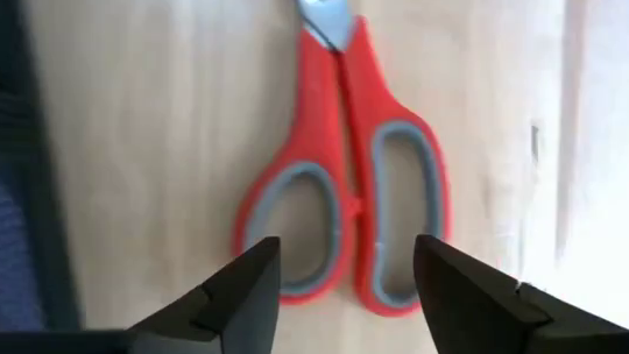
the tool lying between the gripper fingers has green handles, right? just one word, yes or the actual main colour red
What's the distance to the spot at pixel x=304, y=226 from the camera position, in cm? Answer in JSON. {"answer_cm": 12.6}
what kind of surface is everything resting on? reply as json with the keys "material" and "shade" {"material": "wood", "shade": "light"}
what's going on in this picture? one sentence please a pair of scissors with red and grey handles lies on a pale wooden surface, with two black gripper fingers in front of it and something dark along the left edge.
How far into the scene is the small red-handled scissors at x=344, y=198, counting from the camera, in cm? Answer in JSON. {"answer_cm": 12.5}
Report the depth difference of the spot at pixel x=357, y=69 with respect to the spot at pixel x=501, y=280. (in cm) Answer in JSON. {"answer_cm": 5.3}
